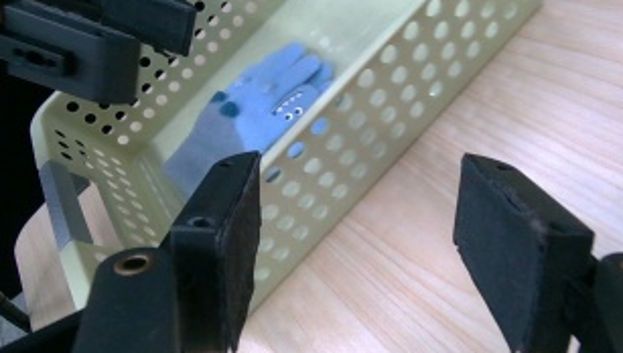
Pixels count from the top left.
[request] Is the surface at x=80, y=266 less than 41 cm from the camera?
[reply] yes
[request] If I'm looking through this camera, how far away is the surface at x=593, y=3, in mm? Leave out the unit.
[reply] 236
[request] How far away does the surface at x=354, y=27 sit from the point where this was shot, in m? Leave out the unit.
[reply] 0.32
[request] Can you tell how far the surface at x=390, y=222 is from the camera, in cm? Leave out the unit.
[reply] 24
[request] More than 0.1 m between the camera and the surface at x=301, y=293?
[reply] yes
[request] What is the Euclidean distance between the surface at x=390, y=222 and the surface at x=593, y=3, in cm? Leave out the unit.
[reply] 17
